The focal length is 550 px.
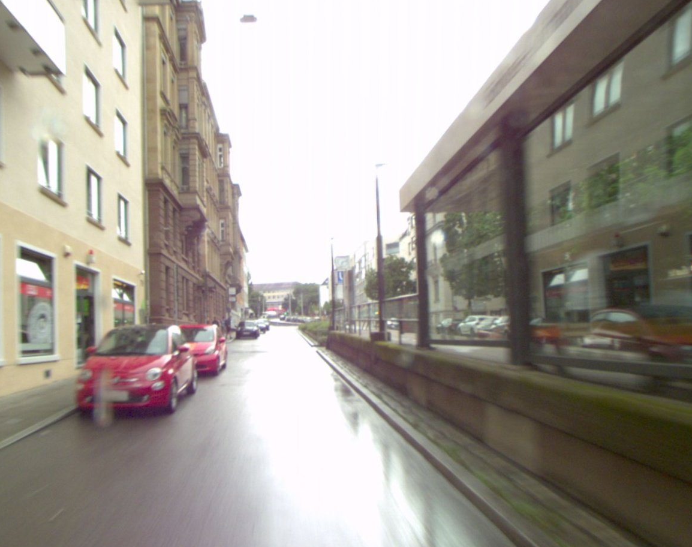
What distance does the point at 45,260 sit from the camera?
39.9 ft

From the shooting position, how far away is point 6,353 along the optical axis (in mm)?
10020

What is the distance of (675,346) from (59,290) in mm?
13001

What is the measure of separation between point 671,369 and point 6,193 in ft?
37.8

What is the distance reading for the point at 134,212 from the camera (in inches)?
795

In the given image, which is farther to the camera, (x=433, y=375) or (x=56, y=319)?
(x=56, y=319)

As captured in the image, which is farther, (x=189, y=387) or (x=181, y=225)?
(x=181, y=225)

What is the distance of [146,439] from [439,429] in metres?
4.11

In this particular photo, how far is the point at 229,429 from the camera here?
26.2 ft

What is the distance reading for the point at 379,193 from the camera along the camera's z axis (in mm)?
12699

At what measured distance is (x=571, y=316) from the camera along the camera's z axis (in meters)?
4.51

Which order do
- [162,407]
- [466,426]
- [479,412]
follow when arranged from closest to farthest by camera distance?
[479,412], [466,426], [162,407]

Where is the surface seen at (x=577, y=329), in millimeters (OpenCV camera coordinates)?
(1728, 452, 4439)

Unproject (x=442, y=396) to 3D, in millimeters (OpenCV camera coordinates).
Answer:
(1212, 1659, 7378)

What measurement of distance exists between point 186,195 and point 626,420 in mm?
28779

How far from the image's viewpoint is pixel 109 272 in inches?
662

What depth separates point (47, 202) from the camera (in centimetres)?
1240

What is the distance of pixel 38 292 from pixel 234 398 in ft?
17.4

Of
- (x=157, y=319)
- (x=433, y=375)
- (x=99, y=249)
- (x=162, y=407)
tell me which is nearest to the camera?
(x=433, y=375)

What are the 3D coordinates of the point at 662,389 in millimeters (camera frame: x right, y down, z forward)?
(1947, 746, 3669)

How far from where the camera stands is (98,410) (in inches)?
313

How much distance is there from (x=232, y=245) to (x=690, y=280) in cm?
4863

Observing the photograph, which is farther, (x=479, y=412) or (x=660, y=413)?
(x=479, y=412)
